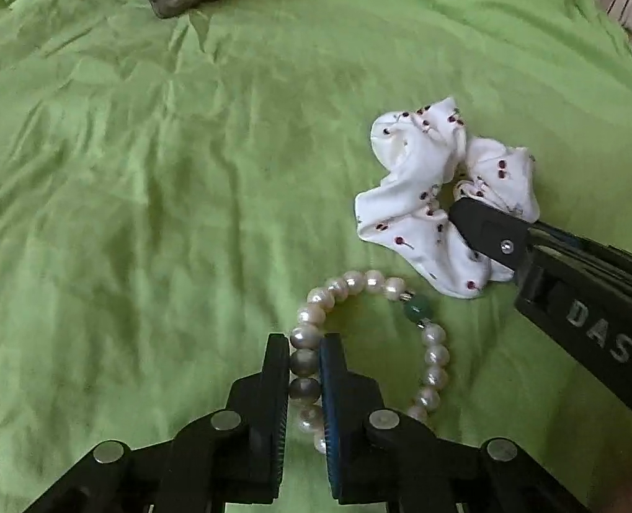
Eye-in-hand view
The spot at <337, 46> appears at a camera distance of 229 millimetres.
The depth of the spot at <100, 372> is 115 millimetres.
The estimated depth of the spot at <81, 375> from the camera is 112 millimetres.
